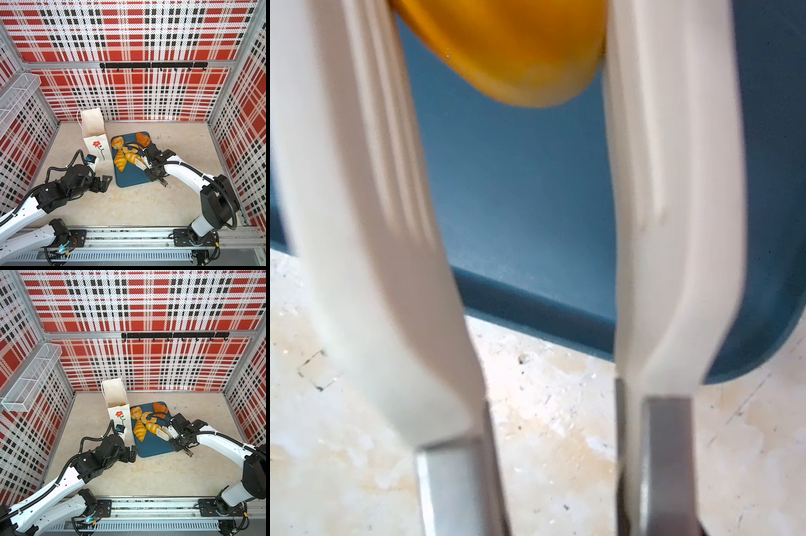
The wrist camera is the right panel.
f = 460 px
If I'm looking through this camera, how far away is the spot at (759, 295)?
0.162 m.
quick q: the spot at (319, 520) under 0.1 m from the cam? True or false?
False.
